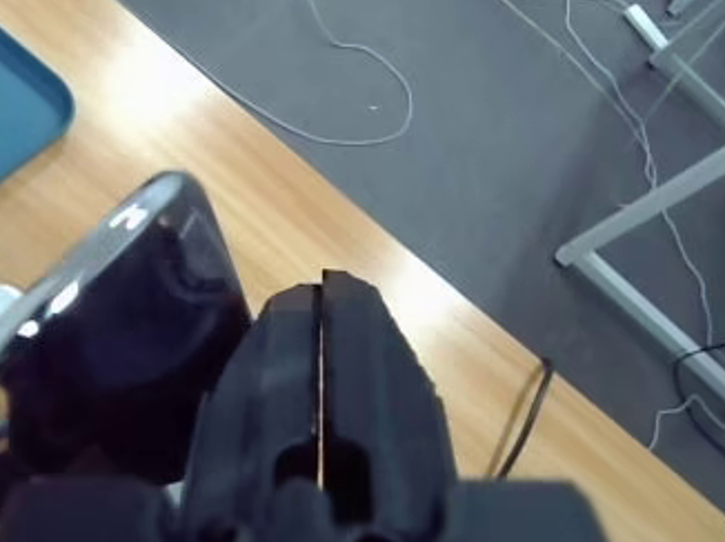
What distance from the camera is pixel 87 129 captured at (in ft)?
1.505

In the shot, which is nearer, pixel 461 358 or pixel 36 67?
pixel 36 67

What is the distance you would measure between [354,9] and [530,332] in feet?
3.351

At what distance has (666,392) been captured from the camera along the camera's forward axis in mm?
1868

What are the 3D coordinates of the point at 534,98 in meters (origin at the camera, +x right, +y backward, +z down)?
(0.534, -2.194, -0.536)

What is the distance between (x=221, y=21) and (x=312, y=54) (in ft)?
0.813

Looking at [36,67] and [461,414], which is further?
[461,414]

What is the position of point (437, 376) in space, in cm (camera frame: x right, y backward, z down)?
(5.7, -51.5, 8.2)

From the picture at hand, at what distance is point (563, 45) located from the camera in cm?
244.0

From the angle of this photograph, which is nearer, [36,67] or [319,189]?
[36,67]

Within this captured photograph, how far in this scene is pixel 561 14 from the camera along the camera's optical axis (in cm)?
252.7

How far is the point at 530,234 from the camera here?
1.887 metres

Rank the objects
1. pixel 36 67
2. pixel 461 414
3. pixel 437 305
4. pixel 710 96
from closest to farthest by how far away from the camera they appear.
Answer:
pixel 36 67, pixel 461 414, pixel 437 305, pixel 710 96

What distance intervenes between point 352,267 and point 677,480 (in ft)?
1.143

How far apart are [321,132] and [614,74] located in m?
1.370

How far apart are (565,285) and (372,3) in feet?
3.205

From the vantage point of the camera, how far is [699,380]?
1953mm

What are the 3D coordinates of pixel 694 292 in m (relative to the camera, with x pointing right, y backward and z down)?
(1.017, -2.149, 0.071)

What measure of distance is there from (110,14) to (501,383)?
0.428 meters

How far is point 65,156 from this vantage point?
44.0 centimetres

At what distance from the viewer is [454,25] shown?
2156 millimetres

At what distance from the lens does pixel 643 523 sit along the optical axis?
556mm

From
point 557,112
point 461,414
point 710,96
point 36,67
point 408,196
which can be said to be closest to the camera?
point 36,67
